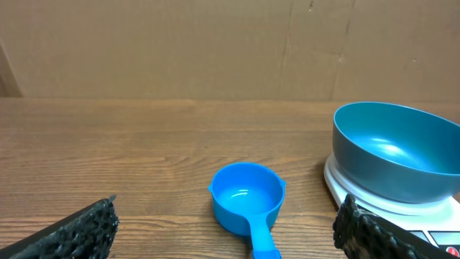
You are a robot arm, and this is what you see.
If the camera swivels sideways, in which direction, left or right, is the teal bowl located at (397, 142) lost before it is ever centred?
left

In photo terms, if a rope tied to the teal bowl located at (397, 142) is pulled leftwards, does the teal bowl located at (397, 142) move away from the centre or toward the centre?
toward the centre

